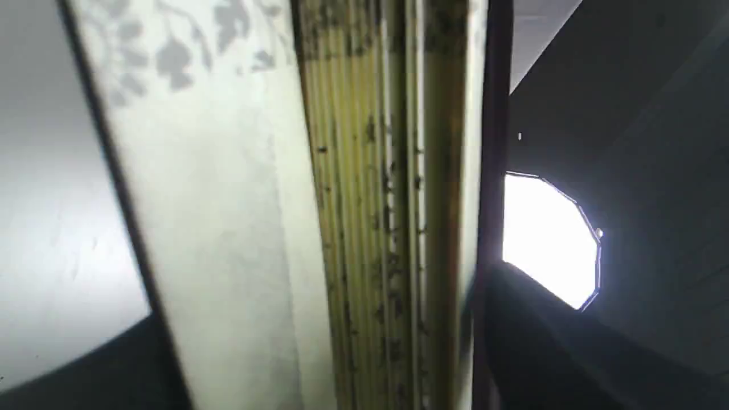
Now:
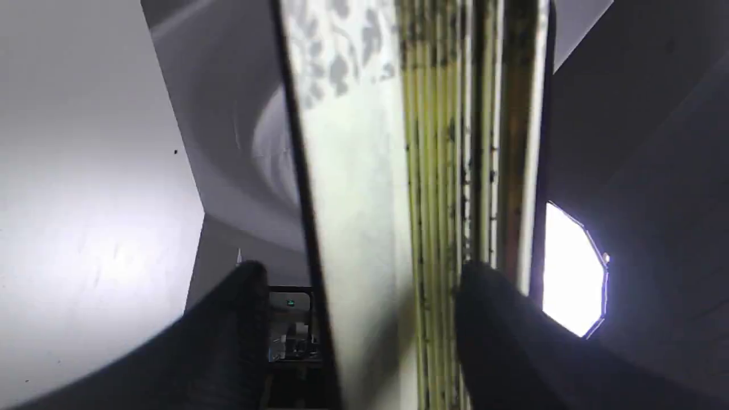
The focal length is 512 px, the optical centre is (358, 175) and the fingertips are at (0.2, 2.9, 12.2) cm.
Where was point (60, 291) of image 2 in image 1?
[34, 287]
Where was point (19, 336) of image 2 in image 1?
out of view
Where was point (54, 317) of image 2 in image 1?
[26, 314]
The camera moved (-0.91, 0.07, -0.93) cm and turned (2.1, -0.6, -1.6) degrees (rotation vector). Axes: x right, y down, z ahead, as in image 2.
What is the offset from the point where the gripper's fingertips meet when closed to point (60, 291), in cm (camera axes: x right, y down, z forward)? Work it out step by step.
Match in image 1: (34, 287)
Lens distortion: small
With the camera's turn undone = (34, 287) rotated by (-2.1, 0.6, 1.6) degrees = (36, 297)
Disparity in x = 36 - 60 = -24 px
Pixels from centre = 36 - 358 = -322 px
Depth = (focal length * move right - pixels from centre * move ahead) / disparity = (512 * (-0.91) - (-322) * (-0.93)) / (-24) = (-465.92 - 299.46) / (-24) = -765.38 / (-24) = 31.9 cm
Right of the camera: about -18.4 cm
Down from the camera: about 7.2 cm
From the fingertips = (right, down, depth) - fingertips = (-18.4, 7.2, 31.9) - (0.2, 2.9, 12.2) = (-18.6, 4.3, 19.7) cm
Between the fingers? no
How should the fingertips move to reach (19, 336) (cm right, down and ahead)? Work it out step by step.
Match in image 1: out of view, so can't triangulate
Depth by eye: about 27.1 cm
Right of the camera = (x - centre x) * depth / focal length = (19 - 358) * 27.1 / 512 = -17.9 cm
Down from the camera = (y - centre y) * depth / focal length = (336 - 175) * 27.1 / 512 = 8.5 cm
From the fingertips = (right, down, depth) - fingertips = (-17.9, 8.5, 27.1) - (0.2, 2.9, 12.2) = (-18.1, 5.6, 14.9) cm
Between the fingers? no
